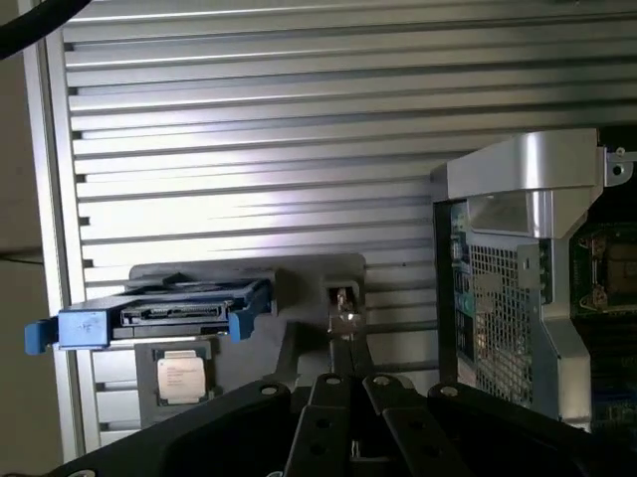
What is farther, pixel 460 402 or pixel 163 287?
pixel 163 287

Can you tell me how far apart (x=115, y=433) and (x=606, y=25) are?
609 mm

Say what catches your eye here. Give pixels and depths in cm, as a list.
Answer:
- disk [168, 316]: 21.8 cm
- holder [300, 274]: 36.7 cm

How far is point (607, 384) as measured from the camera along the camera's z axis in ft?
1.179

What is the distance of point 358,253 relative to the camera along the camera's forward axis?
0.371 meters

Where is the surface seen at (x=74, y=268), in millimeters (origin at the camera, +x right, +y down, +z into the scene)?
(-233, 25, 371)

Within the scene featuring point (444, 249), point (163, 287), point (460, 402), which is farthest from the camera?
point (444, 249)

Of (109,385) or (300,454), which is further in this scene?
(109,385)

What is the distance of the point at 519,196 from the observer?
22.2 centimetres

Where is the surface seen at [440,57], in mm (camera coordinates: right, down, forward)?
(114, -174, 364)

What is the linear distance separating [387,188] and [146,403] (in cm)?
30.5

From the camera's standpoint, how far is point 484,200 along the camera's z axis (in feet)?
0.946

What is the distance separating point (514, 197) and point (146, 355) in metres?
0.331

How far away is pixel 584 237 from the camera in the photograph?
35.2cm

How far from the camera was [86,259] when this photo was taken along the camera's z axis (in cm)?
37.3

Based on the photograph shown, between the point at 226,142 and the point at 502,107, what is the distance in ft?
0.857

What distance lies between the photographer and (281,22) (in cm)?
36.0

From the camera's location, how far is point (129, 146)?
0.366 metres
